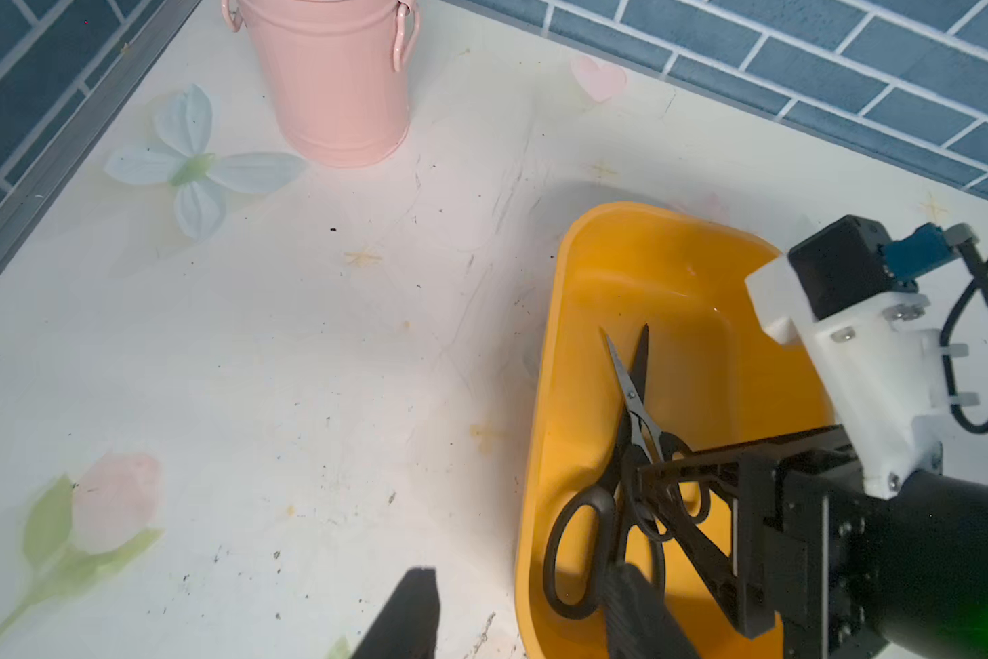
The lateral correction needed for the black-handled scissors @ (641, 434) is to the right.
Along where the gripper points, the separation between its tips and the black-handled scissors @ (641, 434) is one hundred fifty-two millimetres.
